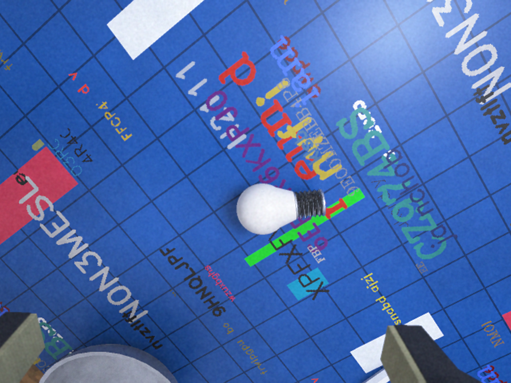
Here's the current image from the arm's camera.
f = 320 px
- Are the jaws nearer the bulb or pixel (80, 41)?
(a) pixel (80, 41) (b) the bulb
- (b)
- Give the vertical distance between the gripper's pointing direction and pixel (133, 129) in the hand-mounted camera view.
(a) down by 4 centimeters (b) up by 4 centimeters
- (b)
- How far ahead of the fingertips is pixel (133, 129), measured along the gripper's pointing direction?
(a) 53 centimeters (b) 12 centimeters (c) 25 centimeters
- (b)
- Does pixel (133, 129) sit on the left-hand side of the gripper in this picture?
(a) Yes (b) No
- (a)
